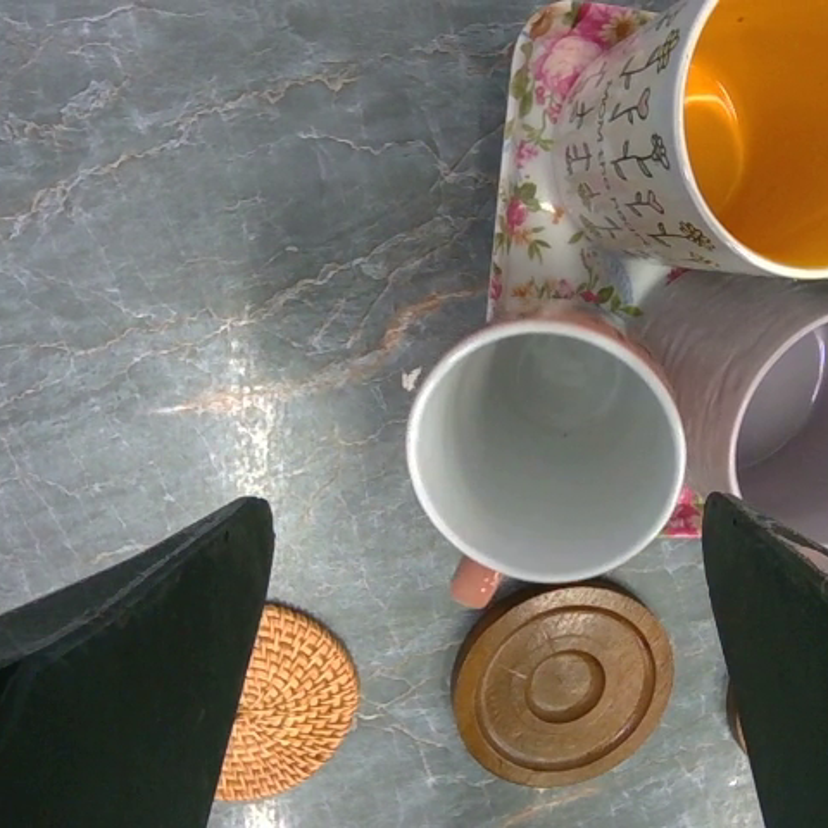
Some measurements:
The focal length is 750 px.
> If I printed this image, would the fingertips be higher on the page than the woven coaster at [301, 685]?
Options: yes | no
yes
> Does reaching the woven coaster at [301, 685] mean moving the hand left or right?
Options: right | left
left
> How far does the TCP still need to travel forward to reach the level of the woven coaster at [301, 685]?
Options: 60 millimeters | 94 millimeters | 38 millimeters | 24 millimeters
38 millimeters
